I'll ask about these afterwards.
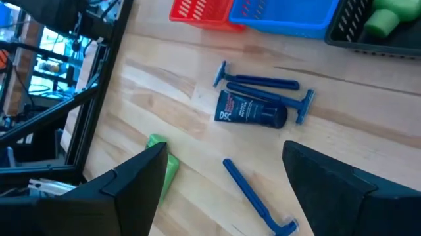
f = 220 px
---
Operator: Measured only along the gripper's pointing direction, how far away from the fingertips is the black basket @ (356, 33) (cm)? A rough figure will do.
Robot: roughly 14 centimetres
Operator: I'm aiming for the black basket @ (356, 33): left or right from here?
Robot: right
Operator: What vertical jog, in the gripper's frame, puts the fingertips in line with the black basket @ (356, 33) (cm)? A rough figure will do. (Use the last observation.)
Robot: up 6 centimetres
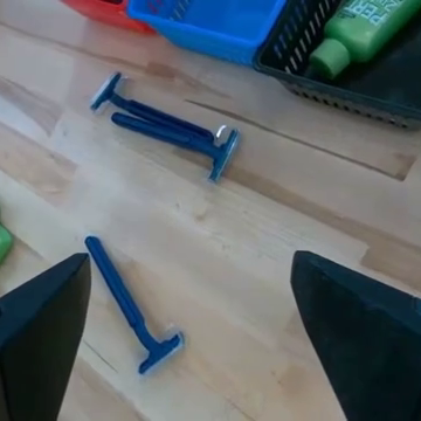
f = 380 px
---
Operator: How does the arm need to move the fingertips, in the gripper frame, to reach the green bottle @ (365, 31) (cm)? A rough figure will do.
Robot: right 11 centimetres, up 8 centimetres, forward 16 centimetres
